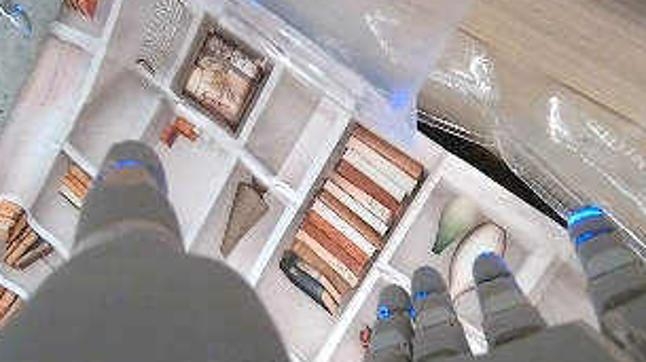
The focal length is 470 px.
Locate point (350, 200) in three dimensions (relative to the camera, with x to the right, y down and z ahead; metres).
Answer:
(0.043, 0.031, 0.744)

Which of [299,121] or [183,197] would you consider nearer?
[299,121]

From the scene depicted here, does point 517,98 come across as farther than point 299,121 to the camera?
No

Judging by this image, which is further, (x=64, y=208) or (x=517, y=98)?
(x=64, y=208)

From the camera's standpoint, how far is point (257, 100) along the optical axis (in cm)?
82.7

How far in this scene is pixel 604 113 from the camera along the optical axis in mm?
313

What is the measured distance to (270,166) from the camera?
2.615 ft

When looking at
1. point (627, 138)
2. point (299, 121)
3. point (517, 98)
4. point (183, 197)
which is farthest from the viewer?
point (183, 197)

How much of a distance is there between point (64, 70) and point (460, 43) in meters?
0.847

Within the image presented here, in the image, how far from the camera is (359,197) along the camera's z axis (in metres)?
0.739

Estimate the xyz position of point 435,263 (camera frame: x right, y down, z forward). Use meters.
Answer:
(0.167, 0.116, 0.696)

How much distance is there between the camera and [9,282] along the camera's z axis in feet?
3.129

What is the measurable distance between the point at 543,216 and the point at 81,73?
878mm

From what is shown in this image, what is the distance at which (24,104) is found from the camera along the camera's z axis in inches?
36.52

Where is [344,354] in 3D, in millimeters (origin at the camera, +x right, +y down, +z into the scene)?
(33, 254, 718)

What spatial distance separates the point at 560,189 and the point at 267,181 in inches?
18.54

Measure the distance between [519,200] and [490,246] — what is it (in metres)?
0.072

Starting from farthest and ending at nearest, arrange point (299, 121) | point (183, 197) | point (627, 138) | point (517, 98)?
point (183, 197), point (299, 121), point (517, 98), point (627, 138)

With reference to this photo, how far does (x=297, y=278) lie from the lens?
76.1cm

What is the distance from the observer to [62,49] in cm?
92.4

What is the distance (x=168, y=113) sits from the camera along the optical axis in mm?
881

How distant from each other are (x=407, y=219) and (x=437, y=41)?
1.867ft

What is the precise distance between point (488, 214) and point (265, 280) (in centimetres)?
36.6
